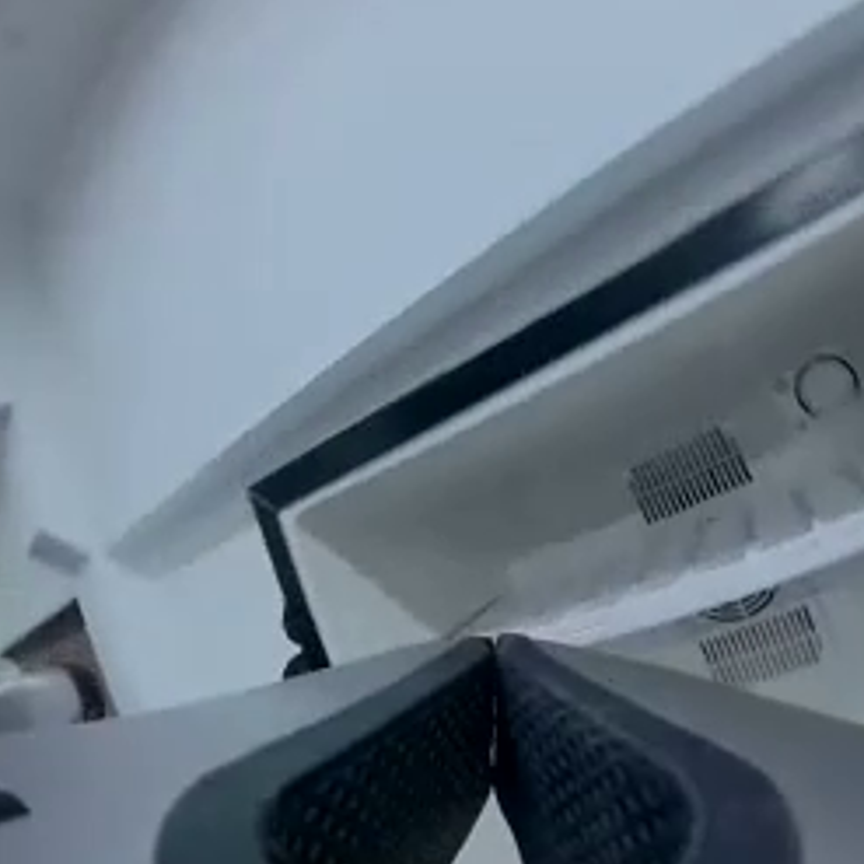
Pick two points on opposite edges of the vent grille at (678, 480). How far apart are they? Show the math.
Actual size ≈ 8.7 cm
Edge pixels: (633, 503), (740, 450)
Size in the image = sqrt((740 - 633)^2 + (503 - 450)^2) = 119 px
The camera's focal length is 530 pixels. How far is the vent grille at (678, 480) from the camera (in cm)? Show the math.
Distance from the camera = focal length * actual size / size in the image = 530 * 8.7 / 119 = 38.7 cm
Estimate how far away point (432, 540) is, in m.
0.366
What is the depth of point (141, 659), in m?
1.515
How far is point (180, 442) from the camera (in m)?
1.154
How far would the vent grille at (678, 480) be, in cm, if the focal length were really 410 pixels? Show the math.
Distance from the camera = focal length * actual size / size in the image = 410 * 8.7 / 119 = 30.0 cm
